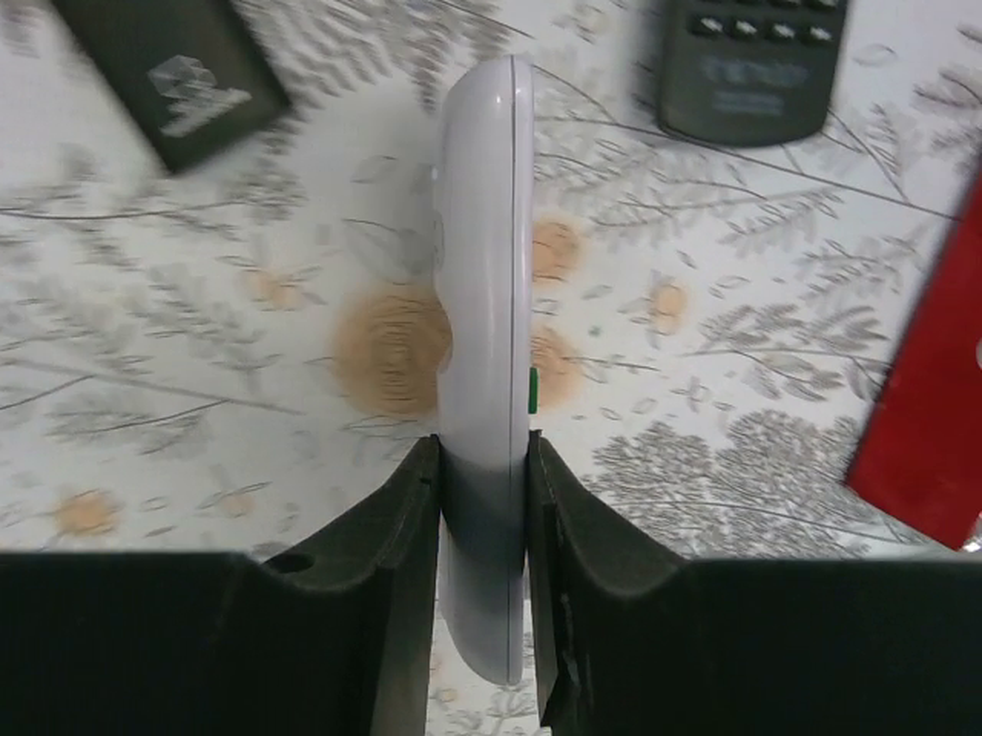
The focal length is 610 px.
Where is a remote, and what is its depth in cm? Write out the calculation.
Location: (748, 65)
Endpoints: (660, 73), (833, 73)
Size in pixels = 833 - 660 = 173 px
Real size: about 4.5 cm
Distance from the camera = focal length * real size / size in pixels = 610 * 4.5 / 173 = 15.9 cm
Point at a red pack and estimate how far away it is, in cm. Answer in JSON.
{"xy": [915, 468], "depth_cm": 20.8}
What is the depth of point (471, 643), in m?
0.135
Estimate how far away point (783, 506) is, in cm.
23.1
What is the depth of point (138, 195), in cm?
16.6
